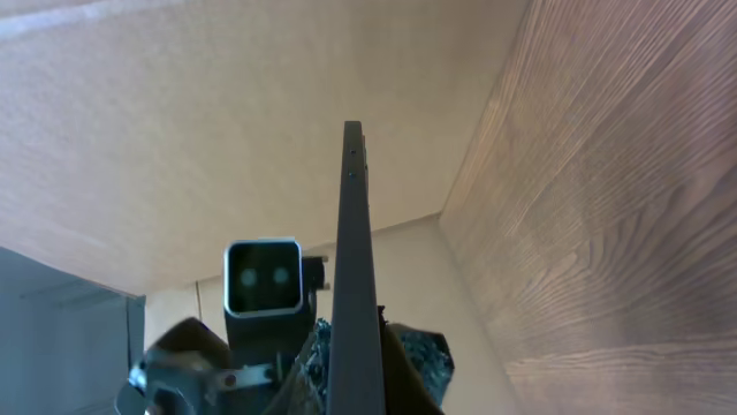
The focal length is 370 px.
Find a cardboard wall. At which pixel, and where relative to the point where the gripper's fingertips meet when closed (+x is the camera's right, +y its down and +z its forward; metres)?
(232, 128), offset (-0.167, -0.132, 0.374)

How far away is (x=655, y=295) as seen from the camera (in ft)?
1.247

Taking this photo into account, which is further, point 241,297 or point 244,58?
point 244,58

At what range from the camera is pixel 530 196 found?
551 mm

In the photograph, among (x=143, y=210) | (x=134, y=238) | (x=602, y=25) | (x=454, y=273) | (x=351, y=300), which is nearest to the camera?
(x=351, y=300)

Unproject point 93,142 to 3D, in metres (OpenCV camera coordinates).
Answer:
(-0.304, -0.071, 0.414)

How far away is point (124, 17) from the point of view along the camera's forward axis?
313 mm

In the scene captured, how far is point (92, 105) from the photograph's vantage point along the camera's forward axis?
1.227 ft

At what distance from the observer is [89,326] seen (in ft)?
8.127

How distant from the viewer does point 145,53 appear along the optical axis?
0.346 metres

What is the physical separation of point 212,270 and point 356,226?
2.705 ft

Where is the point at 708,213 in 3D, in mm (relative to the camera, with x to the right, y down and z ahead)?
(283, 7, 304)

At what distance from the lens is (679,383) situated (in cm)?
38.4

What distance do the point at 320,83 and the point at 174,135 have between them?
0.612ft

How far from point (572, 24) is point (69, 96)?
50.6 cm

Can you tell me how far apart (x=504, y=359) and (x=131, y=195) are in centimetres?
80.3

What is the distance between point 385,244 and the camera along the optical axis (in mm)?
970

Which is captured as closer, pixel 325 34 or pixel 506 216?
pixel 325 34
